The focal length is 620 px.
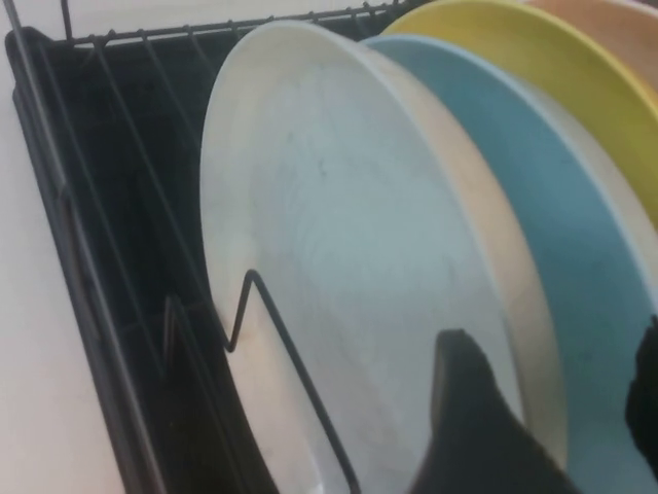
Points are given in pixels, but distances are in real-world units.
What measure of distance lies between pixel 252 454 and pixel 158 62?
236mm

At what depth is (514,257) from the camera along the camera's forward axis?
0.13 m

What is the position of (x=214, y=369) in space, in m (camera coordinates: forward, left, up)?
(0.278, 0.047, -0.052)

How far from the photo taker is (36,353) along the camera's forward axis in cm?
30.3

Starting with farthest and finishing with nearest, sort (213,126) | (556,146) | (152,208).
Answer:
(152,208) → (213,126) → (556,146)

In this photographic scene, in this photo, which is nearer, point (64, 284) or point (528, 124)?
point (528, 124)

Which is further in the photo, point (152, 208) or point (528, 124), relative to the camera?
point (152, 208)

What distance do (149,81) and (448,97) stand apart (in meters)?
0.26

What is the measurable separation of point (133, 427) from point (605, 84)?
8.41 inches

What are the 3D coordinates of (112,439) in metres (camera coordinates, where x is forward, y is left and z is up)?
(0.276, 0.092, -0.082)

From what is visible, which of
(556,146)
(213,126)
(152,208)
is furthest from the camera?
(152,208)

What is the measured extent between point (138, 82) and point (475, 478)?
0.35 metres

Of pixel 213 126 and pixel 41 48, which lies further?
pixel 41 48

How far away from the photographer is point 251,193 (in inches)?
9.41

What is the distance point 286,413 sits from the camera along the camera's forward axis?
0.852 feet

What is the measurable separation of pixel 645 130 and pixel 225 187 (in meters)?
0.15

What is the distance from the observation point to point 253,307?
265mm

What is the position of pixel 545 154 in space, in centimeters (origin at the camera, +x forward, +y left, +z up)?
(13.9, -5.0, 2.2)

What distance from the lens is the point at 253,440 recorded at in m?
0.26

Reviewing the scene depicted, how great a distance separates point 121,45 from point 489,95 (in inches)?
11.21

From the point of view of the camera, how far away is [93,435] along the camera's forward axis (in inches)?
11.16

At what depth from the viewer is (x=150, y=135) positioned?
34.7 cm

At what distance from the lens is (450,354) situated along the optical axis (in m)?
0.10
